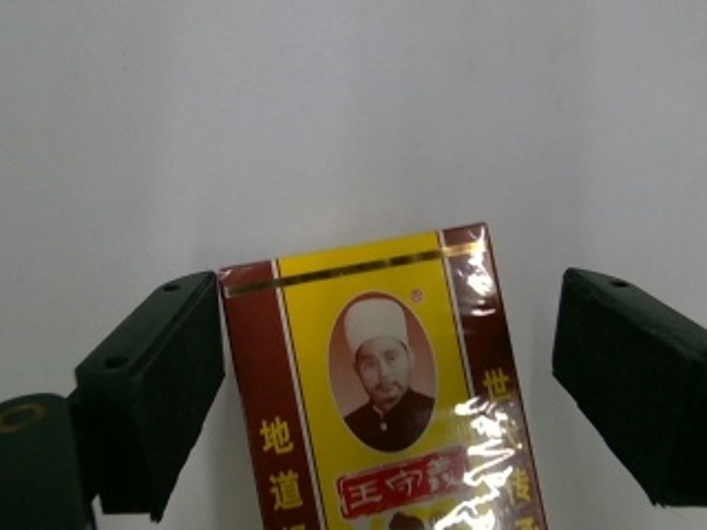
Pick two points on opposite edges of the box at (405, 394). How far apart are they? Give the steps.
Real size ~ 5.7 cm
Endpoints: (246, 422), (516, 375)
Size in the image = sqrt((516 - 246)**2 + (422 - 375)**2) = 274 px
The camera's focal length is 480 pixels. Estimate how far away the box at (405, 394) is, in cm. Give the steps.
Depth = focal length * real size / size in the image = 480 * 5.7 / 274 = 10.0 cm
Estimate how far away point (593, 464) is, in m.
0.130
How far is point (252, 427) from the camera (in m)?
0.096
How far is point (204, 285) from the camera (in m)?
0.087
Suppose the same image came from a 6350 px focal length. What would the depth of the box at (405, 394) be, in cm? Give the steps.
Depth = focal length * real size / size in the image = 6350 * 5.7 / 274 = 132.1 cm
